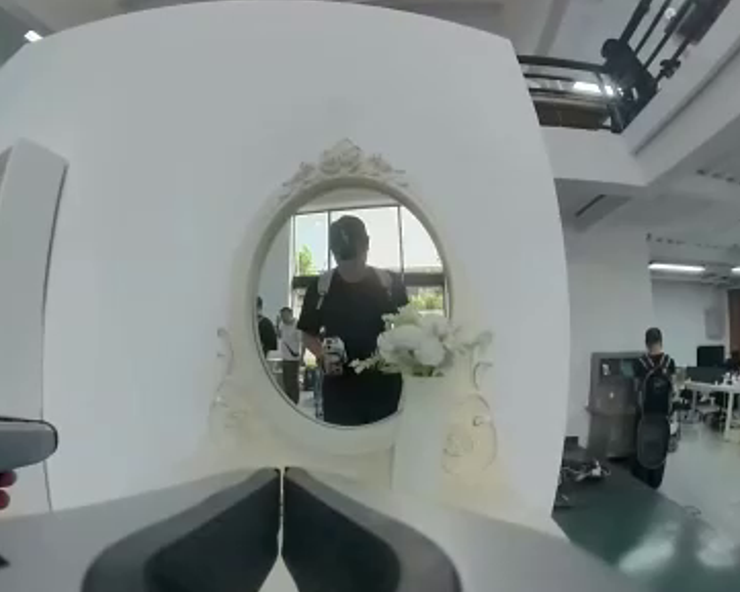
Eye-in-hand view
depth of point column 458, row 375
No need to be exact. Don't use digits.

six hundred ten millimetres

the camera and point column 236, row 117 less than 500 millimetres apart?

no

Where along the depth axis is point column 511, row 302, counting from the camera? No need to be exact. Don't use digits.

six hundred forty-six millimetres

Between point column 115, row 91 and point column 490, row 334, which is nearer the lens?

point column 490, row 334

